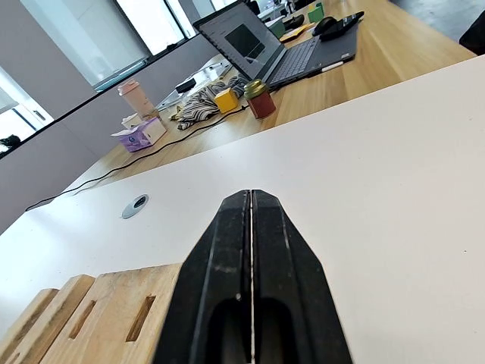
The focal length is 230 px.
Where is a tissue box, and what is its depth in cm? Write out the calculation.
Position in the image: (137, 136)
Edges: (122, 144), (163, 127)
Apparent span = √((163 - 122)² + (144 - 127)²) = 44 px
Real span ≈ 15.7 cm
Distance = focal length × real span / apparent span = 230 × 15.7 / 44 = 82.1 cm
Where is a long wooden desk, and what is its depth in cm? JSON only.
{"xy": [394, 53], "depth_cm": 45.3}
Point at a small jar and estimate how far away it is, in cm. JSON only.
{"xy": [259, 101], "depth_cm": 50.3}
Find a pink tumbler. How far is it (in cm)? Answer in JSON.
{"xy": [138, 99], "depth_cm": 99.5}
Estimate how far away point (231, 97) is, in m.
0.65
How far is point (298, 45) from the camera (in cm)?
82.2
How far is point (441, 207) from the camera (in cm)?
18.6
